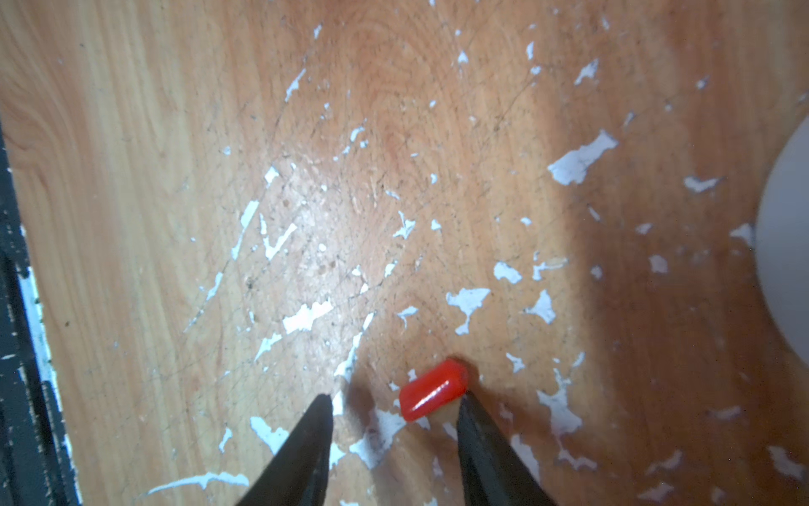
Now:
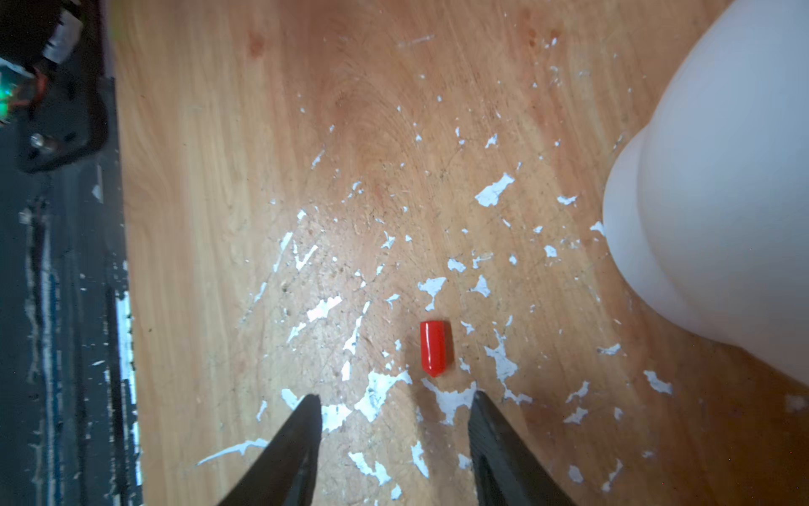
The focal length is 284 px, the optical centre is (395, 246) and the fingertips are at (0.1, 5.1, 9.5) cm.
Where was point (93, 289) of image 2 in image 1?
out of view
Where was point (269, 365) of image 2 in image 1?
[233, 385]
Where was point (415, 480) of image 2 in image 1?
out of view
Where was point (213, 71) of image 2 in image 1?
out of view
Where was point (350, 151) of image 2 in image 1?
[348, 74]
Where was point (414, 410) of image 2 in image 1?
[431, 461]
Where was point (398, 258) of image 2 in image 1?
[418, 254]
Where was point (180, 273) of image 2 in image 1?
[99, 249]
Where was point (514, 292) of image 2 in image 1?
[592, 321]
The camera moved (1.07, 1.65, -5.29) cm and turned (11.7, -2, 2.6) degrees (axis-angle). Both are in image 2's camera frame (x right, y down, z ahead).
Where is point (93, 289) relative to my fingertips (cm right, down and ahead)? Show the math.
In image 1: out of view, so can't triangulate
Estimated depth: about 19.2 cm
Right of the camera = (x - centre x) * depth / focal length = (93 - 395) * 19.2 / 284 = -20.4 cm
Down from the camera = (y - centre y) * depth / focal length = (289 - 246) * 19.2 / 284 = 2.9 cm
Offset = (right, down, depth) - fingertips = (-20.4, 2.9, 19.2) - (0.1, 5.1, 9.5) = (-20.5, -2.2, 9.7) cm
Would closing now pinch that exact spot? no
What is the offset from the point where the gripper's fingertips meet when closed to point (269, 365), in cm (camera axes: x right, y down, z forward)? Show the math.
In image 1: (233, 385)
Lens distortion: small
Corrected for the turn = (233, 385) rotated by (-11.7, 2, -2.6) degrees = (233, 470)
Disparity in y = 470 - 365 = 105 px
Pixels from centre = 470 - 246 = 224 px
Depth = (focal length * move down - pixels from centre * move ahead) / disparity = (284 * 1.65 - 224 * (-5.29)) / 105 = (468.6 - (-1184.96)) / 105 = 1653.56 / 105 = 15.7 cm
Right of the camera: about -7.0 cm
Down from the camera: about 6.1 cm
Offset = (right, down, depth) - fingertips = (-7.0, 6.1, 15.7) - (0.1, 5.1, 9.5) = (-7.1, 1.0, 6.2) cm
Would closing now pinch that exact spot? no
